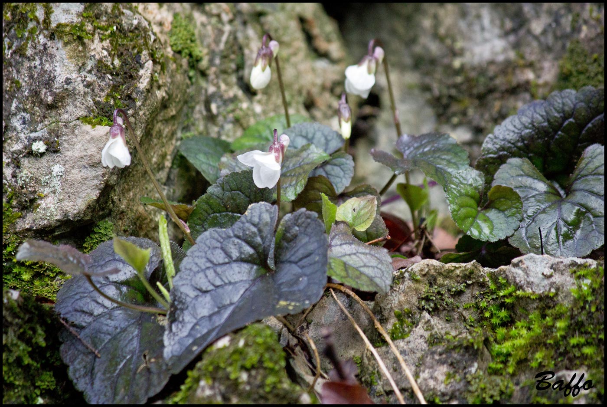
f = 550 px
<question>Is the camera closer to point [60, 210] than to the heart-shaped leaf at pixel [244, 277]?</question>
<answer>No.</answer>
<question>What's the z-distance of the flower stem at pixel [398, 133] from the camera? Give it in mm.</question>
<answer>222 mm.</answer>
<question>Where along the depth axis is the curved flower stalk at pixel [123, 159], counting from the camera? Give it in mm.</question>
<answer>154 mm.</answer>
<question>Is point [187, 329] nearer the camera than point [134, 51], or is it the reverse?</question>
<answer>Point [187, 329].</answer>
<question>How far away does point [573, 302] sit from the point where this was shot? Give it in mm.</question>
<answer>142 mm.</answer>
